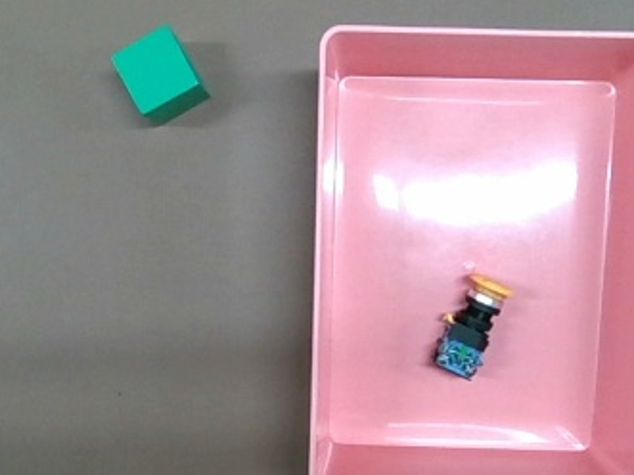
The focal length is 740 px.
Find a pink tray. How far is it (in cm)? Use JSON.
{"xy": [508, 156], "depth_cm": 58.3}
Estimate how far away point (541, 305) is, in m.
0.598
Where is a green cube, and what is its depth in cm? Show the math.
Pixel: (156, 69)
Opposite edges: (129, 93), (189, 59)
Apparent size = √((189 − 129)² + (93 − 59)²) = 69 px
True size ≈ 5.0 cm
Depth = focal length × true size / apparent size = 740 × 5.0 / 69 = 53.6 cm
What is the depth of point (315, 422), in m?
0.528
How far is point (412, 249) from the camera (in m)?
0.597
